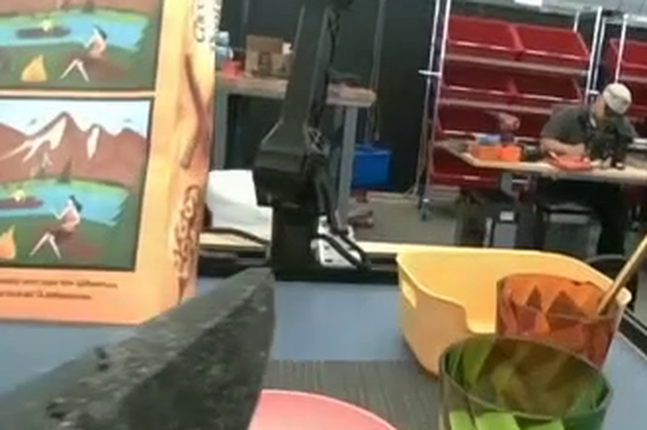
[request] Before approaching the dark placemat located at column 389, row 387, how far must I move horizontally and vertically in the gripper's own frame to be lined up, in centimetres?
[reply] 3.6 cm left / 28.5 cm down
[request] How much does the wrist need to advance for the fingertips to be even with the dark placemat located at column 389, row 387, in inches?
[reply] 13.0 in
